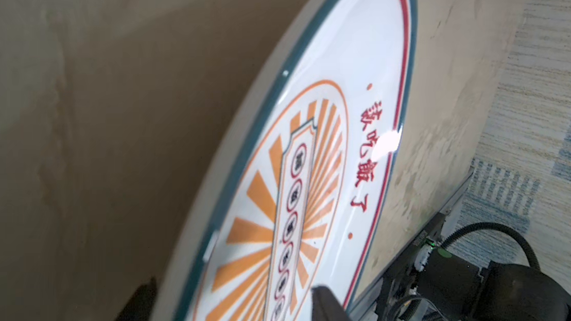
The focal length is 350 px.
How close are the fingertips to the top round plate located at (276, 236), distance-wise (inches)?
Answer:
1.7 in from the fingertips.
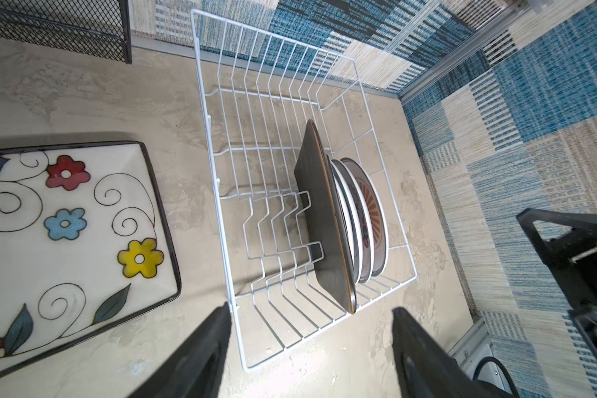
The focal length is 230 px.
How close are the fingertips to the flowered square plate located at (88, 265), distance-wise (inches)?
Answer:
12.5 in from the fingertips.
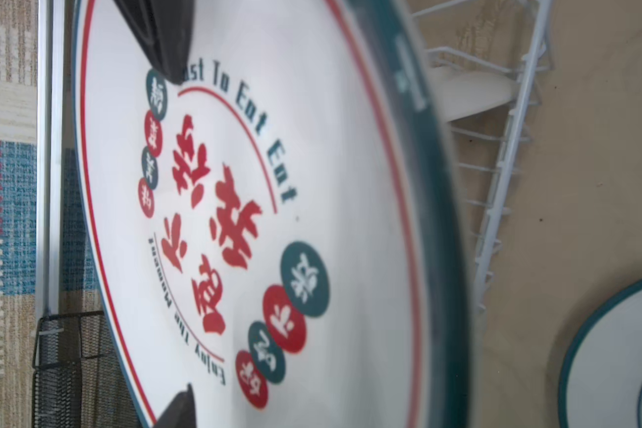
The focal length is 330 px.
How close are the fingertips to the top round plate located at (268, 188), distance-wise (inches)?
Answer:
2.3 in from the fingertips.
